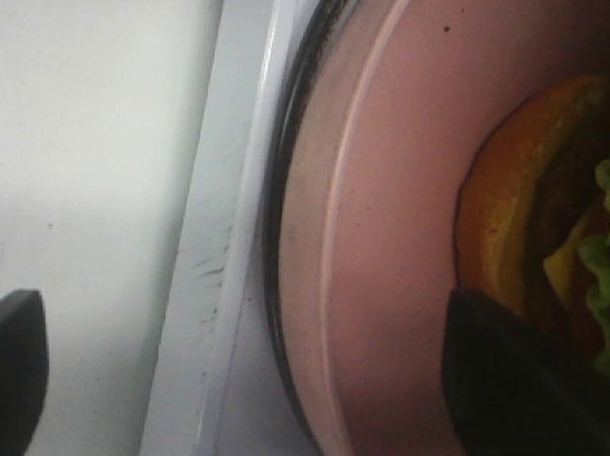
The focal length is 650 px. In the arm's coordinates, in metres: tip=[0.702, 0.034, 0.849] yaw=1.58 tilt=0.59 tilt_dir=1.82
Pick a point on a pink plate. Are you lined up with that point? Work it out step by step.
Pink plate: pixel (390, 217)
Going straight down, the gripper lands at: (62, 201)
Error right in the picture ≈ 0.095 m
Error up in the picture ≈ -0.009 m
Picture right, in the arm's axes = (cos(yaw), sin(yaw)) = (cos(1.58), sin(1.58)) = (-0.009, 1.000)
Picture up, in the arm's axes = (-sin(yaw), cos(yaw)) = (-1.000, -0.009)
Move = error right · picture right + error up · picture up = 0.095 · (-0.009, 1.000) + (-0.009) · (-1.000, -0.009) = (0.008, 0.095) m
New position = tip + move = (0.702, 0.034) + (0.008, 0.095) = (0.710, 0.129) m
Length of the move = √(0.008² + 0.095²) = 0.095 m
Lined up (within 0.02 m)? 0.095 ≥ 0.02, so no
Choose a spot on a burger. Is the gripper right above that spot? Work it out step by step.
Burger: pixel (520, 205)
Going straight down, the gripper lands at: (62, 201)
Error right in the picture ≈ 0.121 m
Error up in the picture ≈ -0.001 m
Picture right, in the arm's axes = (cos(yaw), sin(yaw)) = (cos(1.58), sin(1.58)) = (-0.009, 1.000)
Picture up, in the arm's axes = (-sin(yaw), cos(yaw)) = (-1.000, -0.009)
Move = error right · picture right + error up · picture up = 0.121 · (-0.009, 1.000) + (-0.001) · (-1.000, -0.009) = (0.000, 0.121) m
New position = tip + move = (0.702, 0.034) + (0.000, 0.121) = (0.702, 0.155) m
Length of the move = √(0.000² + 0.121²) = 0.121 m
Lined up (within 0.02 m)? 0.121 ≥ 0.02, so no
